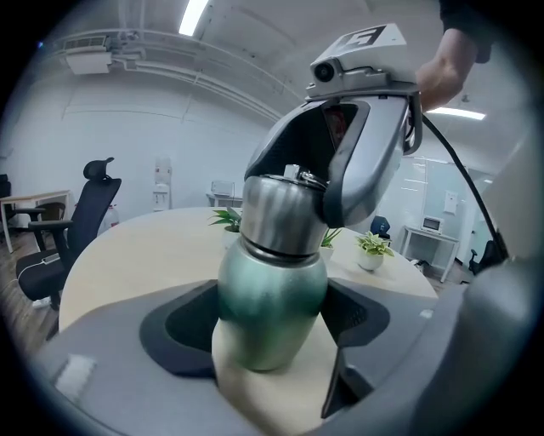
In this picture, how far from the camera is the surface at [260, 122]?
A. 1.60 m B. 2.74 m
B

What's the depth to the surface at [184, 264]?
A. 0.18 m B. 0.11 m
A

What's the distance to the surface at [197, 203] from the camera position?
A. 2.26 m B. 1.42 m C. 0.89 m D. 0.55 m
A

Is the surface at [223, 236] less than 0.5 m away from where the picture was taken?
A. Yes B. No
A

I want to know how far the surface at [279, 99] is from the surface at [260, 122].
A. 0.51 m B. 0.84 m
B

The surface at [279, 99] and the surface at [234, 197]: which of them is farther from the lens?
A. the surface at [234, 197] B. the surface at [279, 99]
B

